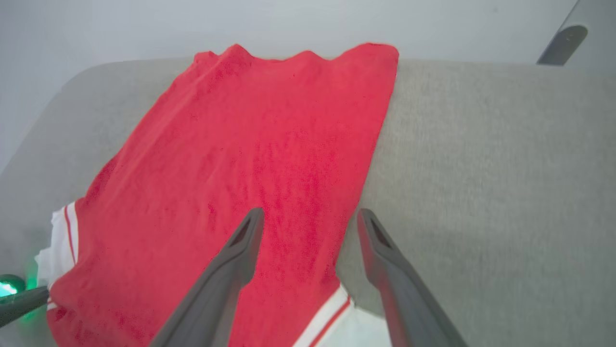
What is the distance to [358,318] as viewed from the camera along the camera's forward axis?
18.8 centimetres

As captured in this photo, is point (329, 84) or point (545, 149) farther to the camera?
point (329, 84)

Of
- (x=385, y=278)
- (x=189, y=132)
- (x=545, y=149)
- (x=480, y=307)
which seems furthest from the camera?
(x=189, y=132)

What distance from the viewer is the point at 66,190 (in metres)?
0.32

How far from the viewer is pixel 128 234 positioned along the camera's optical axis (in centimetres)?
25.8

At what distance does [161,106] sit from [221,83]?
0.317 ft

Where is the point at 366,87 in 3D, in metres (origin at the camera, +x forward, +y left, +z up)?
(0.298, -0.074, 0.106)

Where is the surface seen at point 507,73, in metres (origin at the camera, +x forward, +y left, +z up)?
(0.270, -0.234, 0.115)

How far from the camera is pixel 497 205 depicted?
203mm

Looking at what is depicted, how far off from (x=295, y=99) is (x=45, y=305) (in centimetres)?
38.3

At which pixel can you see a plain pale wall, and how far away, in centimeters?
[298,24], 44.3 centimeters

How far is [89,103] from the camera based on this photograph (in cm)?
41.5

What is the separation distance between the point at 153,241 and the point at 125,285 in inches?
1.94

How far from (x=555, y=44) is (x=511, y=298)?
0.40m

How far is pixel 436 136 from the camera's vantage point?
0.24 m

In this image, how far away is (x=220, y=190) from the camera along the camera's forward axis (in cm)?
26.1

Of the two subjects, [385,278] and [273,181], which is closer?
[385,278]

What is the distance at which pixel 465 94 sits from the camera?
265 mm
